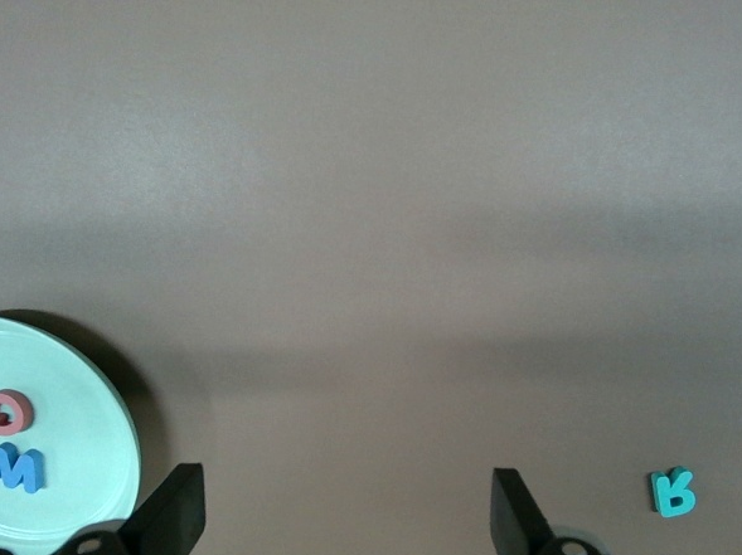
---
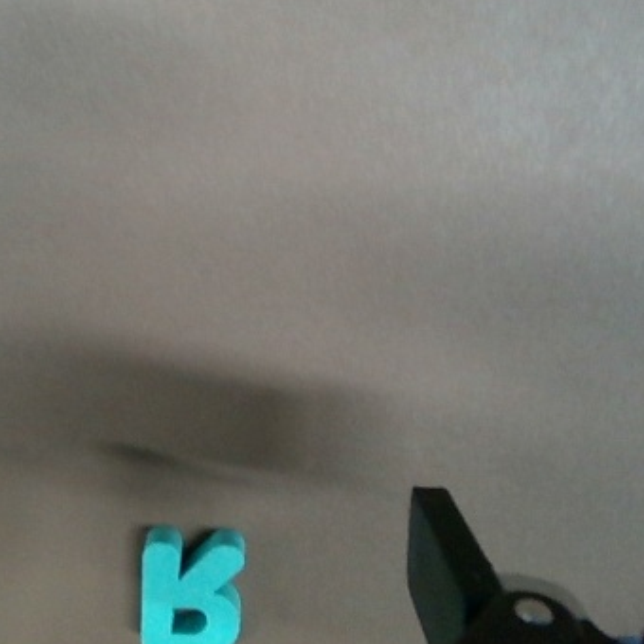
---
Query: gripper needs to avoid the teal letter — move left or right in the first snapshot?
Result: left
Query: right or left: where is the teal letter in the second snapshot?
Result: left
